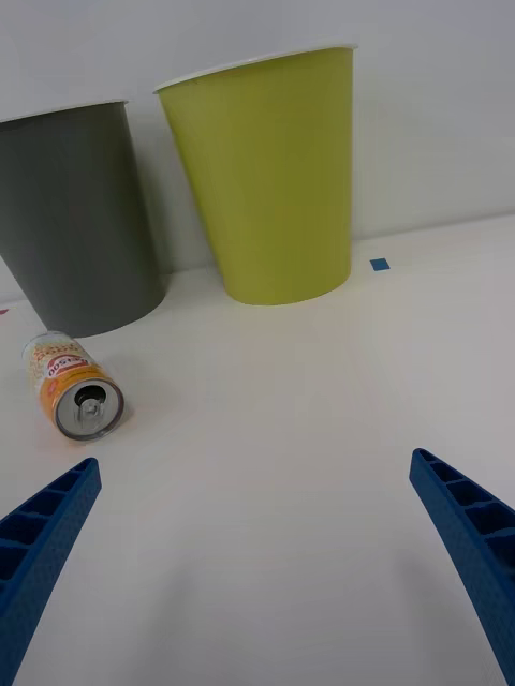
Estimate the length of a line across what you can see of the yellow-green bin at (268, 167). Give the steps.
Actual size ≈ 22.8 cm
Opposite edges: (253, 60), (310, 297)
Apparent size = √((310 - 253)² + (297 - 60)²) = 244 px
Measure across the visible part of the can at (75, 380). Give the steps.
Actual size ≈ 5.2 cm
Opposite edges: (44, 410), (95, 362)
Apparent size = √((95 - 44)² + (410 - 362)²) = 70 px
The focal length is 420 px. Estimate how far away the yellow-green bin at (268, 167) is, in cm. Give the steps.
Distance = focal length × actual size / apparent size = 420 × 22.8 / 244 = 39.2 cm
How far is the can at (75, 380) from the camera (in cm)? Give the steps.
Distance = focal length × actual size / apparent size = 420 × 5.2 / 70 = 31.2 cm
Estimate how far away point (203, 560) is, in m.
0.22
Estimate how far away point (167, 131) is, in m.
0.53
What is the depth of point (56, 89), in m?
0.51
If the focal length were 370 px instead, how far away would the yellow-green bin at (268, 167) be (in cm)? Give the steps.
Distance = focal length × actual size / apparent size = 370 × 22.8 / 244 = 34.6 cm
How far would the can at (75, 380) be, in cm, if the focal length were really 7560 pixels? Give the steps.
Distance = focal length × actual size / apparent size = 7560 × 5.2 / 70 = 561.6 cm
